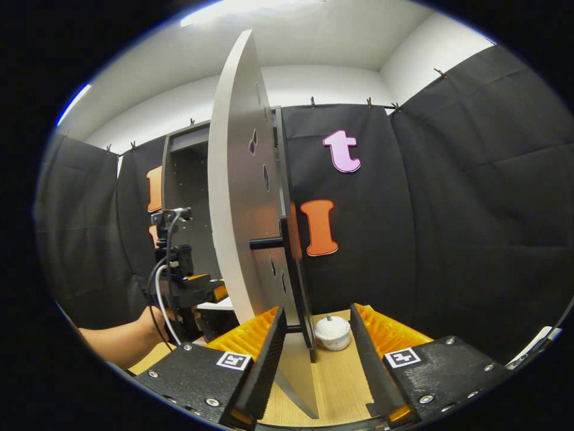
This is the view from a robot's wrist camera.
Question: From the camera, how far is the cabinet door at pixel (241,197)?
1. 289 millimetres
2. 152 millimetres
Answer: 2

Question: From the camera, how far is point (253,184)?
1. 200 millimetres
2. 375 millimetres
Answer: 1

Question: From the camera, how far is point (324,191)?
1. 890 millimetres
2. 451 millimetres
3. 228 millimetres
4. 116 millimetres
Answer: 1

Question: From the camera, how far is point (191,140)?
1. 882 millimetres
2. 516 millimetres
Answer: 2

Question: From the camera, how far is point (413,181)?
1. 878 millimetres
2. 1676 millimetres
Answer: 1

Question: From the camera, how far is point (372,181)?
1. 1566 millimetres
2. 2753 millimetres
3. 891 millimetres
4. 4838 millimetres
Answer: 3

